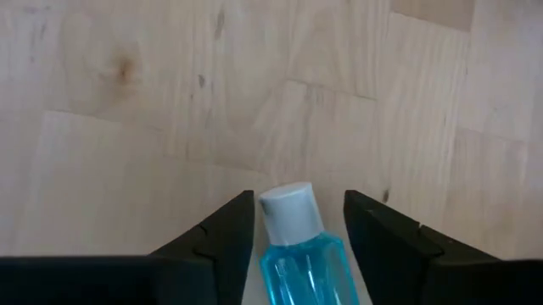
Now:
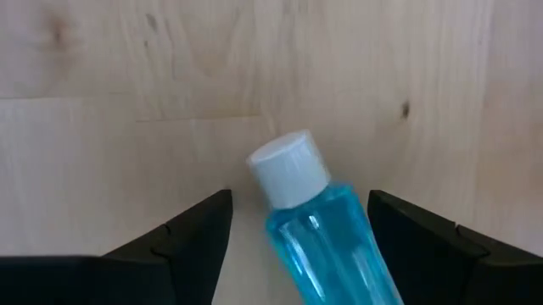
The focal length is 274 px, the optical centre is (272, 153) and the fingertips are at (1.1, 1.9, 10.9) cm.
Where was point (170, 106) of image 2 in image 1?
[196, 148]
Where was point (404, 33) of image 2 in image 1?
[391, 136]
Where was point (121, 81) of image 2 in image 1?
[162, 120]
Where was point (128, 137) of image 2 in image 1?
[153, 166]
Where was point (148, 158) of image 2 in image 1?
[165, 188]
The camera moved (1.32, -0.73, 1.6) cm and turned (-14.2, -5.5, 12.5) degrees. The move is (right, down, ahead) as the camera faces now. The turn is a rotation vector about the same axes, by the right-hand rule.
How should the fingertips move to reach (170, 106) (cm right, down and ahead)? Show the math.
In image 1: (196, 148)
Lens distortion: small
Without the rotation = (196, 148) rotated by (14.2, 5.5, -12.5) degrees = (215, 94)
Shift in x = 215 - 170 = 45 px
Pixels from centre = 215 - 272 = -57 px
Depth = (focal length * move right - pixels from centre * move ahead) / shift = (274 * 1.32 - (-57) * 1.6) / 45 = (361.68 - (-91.2)) / 45 = 452.88 / 45 = 10.1 cm
Right of the camera = (x - centre x) * depth / focal length = (170 - 272) * 10.1 / 274 = -3.8 cm
Down from the camera = (y - centre y) * depth / focal length = (106 - 153) * 10.1 / 274 = -1.7 cm
From the fingertips = (right, down, depth) - fingertips = (-3.8, -1.7, 10.1) - (1.1, 1.9, 10.9) = (-4.9, -3.6, -0.8) cm
Between the fingers? no
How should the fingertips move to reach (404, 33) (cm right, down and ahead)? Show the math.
In image 1: (391, 136)
Lens distortion: small
Without the rotation = (391, 136) rotated by (14.2, 5.5, -12.5) degrees = (417, 31)
Shift in x = 417 - 404 = 13 px
Pixels from centre = 417 - 272 = 145 px
Depth = (focal length * move right - pixels from centre * move ahead) / shift = (274 * 1.32 - 145 * 1.6) / 13 = (361.68 - 232) / 13 = 129.68 / 13 = 10.0 cm
Right of the camera = (x - centre x) * depth / focal length = (404 - 272) * 10.0 / 274 = 4.8 cm
Down from the camera = (y - centre y) * depth / focal length = (33 - 153) * 10.0 / 274 = -4.4 cm
From the fingertips = (right, down, depth) - fingertips = (4.8, -4.4, 10.0) - (1.1, 1.9, 10.9) = (3.7, -6.3, -0.9) cm
Between the fingers? no
